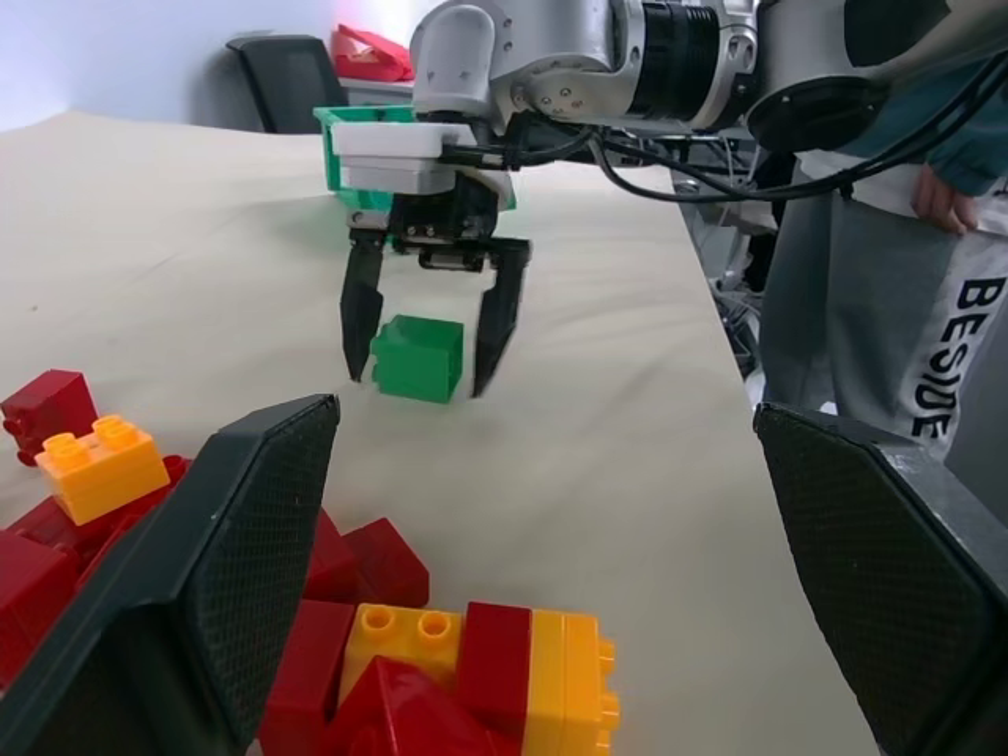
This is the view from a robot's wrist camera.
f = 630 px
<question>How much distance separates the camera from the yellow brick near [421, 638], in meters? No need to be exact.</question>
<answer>Measured from the camera, the yellow brick near [421, 638] is 0.15 m away.</answer>
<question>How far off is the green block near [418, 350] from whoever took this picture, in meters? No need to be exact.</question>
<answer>Seen from the camera, the green block near [418, 350] lies at a depth of 0.29 m.</answer>
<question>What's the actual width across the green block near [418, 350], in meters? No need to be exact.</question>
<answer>For the green block near [418, 350], the width is 0.04 m.</answer>
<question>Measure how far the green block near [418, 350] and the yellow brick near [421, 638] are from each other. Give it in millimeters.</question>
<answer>The estimated distance from the yellow brick near [421, 638] to the green block near [418, 350] is 159 mm.</answer>
